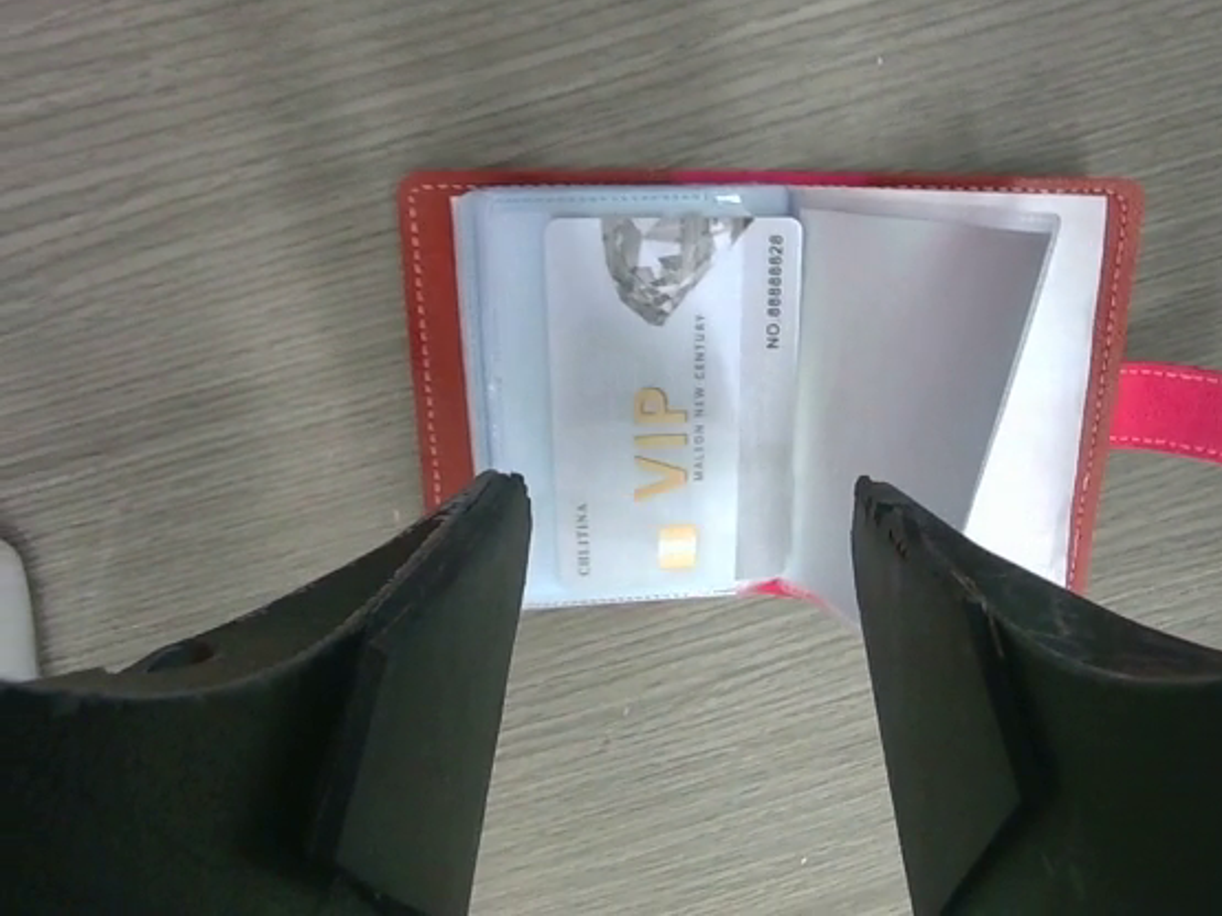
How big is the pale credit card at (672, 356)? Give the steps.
Physical span ≈ 8.7 cm
Endpoints: (672, 216), (672, 591)
Span in pixels = 591 - 216 = 375 px
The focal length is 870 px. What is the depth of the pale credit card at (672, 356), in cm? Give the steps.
Depth = focal length × physical span / span in pixels = 870 × 8.7 / 375 = 20.2 cm
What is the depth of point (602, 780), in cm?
23.3
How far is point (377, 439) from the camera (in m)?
0.199
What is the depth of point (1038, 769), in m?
0.069
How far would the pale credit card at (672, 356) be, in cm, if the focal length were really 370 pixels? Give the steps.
Depth = focal length × physical span / span in pixels = 370 × 8.7 / 375 = 8.6 cm
